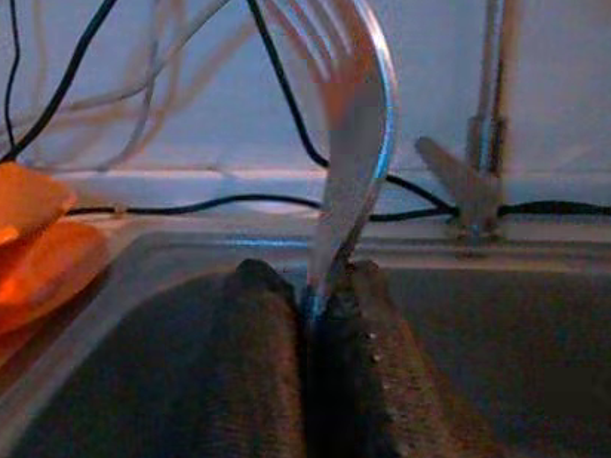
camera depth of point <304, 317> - 8.4 cm.
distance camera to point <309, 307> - 8.4 cm.
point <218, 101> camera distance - 48.1 cm.
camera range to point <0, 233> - 29.2 cm.
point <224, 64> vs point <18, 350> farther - Point <224, 64>.
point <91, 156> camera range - 51.1 cm.
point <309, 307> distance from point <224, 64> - 41.4 cm.
